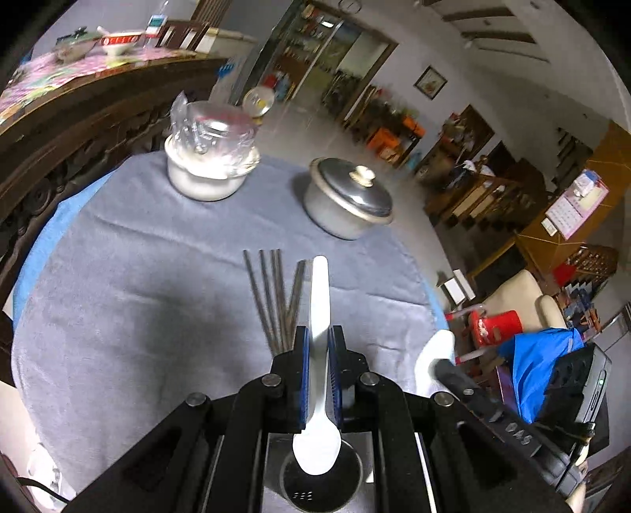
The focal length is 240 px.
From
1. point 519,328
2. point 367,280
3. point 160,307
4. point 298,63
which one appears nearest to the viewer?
point 160,307

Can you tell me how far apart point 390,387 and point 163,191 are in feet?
1.51

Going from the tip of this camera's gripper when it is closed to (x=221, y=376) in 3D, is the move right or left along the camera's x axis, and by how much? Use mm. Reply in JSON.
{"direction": "left", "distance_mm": 114}

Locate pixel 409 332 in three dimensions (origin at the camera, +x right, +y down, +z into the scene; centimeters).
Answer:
(19.7, 12.9, 47.4)

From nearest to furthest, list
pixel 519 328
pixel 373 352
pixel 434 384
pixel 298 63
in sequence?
1. pixel 434 384
2. pixel 373 352
3. pixel 519 328
4. pixel 298 63

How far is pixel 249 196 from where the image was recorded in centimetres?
47.4

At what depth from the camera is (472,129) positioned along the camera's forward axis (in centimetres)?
361.8

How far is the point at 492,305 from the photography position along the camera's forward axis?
62.19 inches

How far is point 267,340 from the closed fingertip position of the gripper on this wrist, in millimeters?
207

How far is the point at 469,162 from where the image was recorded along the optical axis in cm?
239.5

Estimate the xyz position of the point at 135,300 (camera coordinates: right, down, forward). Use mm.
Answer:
(-231, 37, 248)

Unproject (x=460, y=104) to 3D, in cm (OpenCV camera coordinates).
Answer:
(283.1, -325.9, 329.1)

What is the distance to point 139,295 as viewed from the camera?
0.25m

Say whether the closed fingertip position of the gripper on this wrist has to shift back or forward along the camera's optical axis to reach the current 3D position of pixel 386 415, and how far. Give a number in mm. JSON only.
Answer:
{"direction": "back", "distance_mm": 65}

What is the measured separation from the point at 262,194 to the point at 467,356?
1.66 metres

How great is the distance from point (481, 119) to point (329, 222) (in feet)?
17.69

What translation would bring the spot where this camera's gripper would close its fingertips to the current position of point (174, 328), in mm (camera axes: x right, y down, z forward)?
(-176, 36, 129)

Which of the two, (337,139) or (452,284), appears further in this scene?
(337,139)

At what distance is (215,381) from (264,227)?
0.29 metres

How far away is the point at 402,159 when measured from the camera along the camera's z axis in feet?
12.40

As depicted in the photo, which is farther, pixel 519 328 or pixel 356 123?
pixel 356 123

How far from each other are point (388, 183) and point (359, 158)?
0.55 metres

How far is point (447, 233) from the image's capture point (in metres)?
2.84

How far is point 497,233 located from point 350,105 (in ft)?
10.89

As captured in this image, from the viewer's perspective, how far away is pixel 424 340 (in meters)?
0.49

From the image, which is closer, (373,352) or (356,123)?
(373,352)

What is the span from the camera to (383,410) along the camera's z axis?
6.8 centimetres
